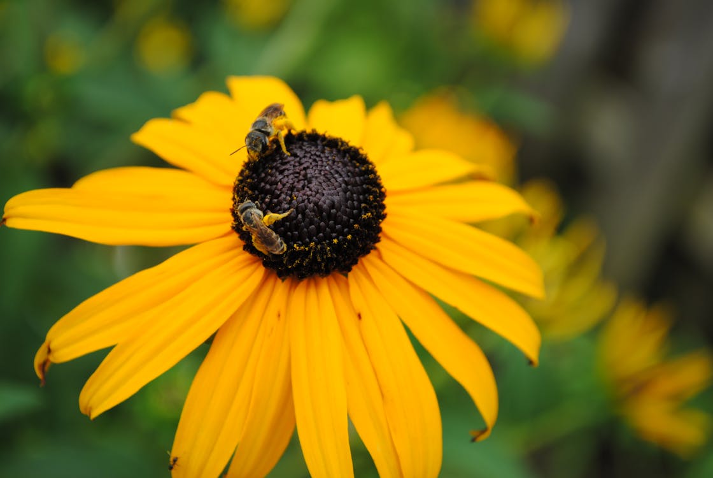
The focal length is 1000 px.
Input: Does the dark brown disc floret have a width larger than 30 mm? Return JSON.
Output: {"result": false}
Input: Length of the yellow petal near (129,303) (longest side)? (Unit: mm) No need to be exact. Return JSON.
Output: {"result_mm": 26}
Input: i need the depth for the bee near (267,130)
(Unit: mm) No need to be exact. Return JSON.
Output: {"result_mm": 119}
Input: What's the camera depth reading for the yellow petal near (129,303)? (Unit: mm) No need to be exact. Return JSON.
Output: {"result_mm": 111}
